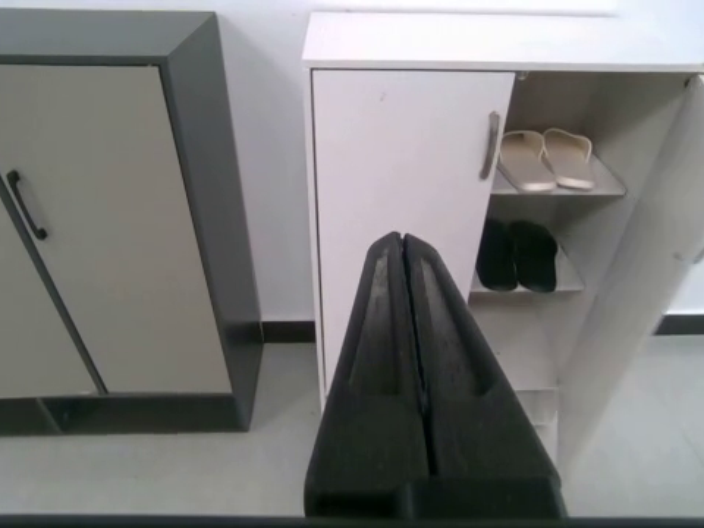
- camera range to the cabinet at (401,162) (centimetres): 62.8
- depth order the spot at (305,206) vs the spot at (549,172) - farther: spot at (305,206)
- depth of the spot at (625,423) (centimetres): 102.3
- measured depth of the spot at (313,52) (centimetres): 57.4
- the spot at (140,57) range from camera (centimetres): 55.1
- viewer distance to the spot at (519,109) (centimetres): 84.6
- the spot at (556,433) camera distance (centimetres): 95.3
